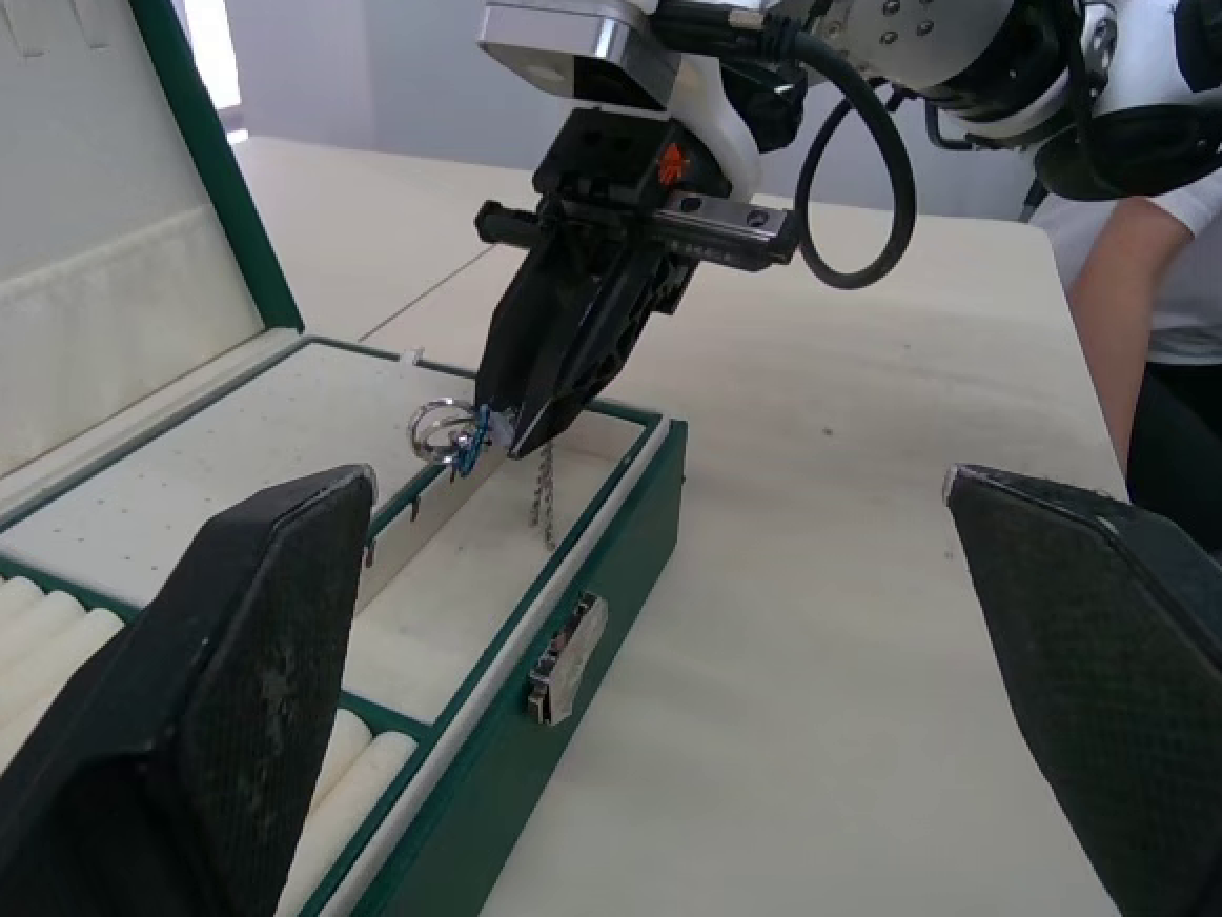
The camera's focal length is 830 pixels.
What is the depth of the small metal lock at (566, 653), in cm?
20.9
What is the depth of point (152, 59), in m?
0.304
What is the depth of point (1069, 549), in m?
0.078
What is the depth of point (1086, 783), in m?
0.073
